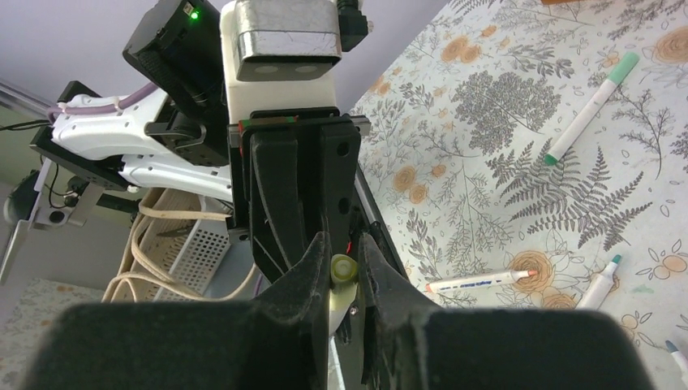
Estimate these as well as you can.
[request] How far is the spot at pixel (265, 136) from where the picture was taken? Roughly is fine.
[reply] 0.17 metres
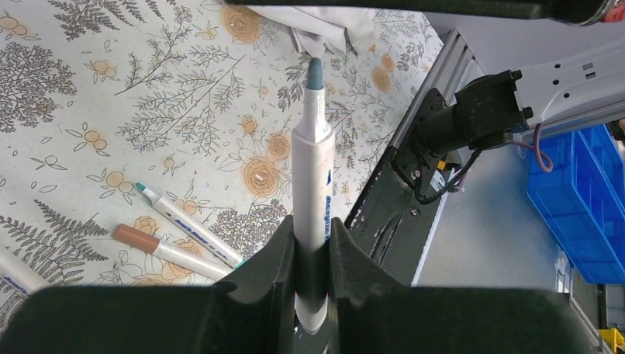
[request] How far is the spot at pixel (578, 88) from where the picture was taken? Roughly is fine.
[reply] 0.35 metres
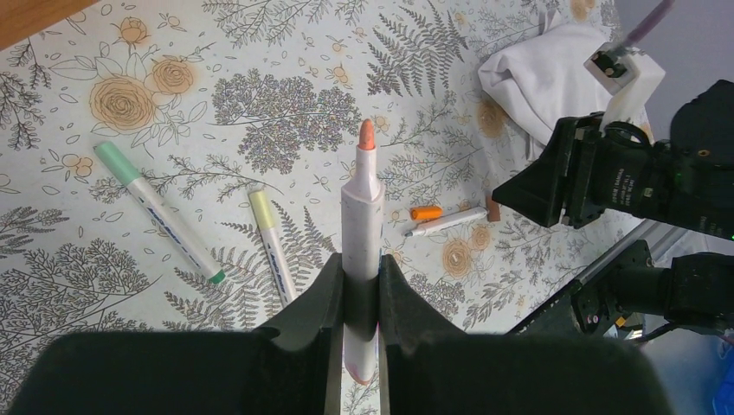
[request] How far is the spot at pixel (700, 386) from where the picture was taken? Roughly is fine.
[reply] 0.63 metres
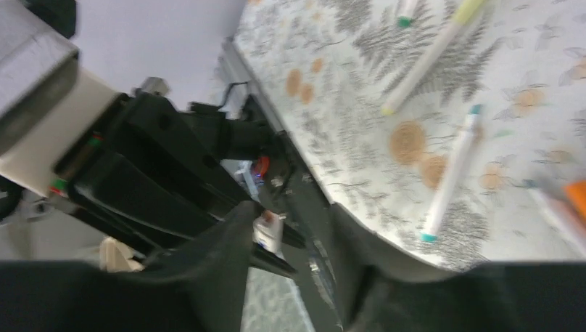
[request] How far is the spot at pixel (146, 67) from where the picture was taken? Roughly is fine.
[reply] 0.66 metres
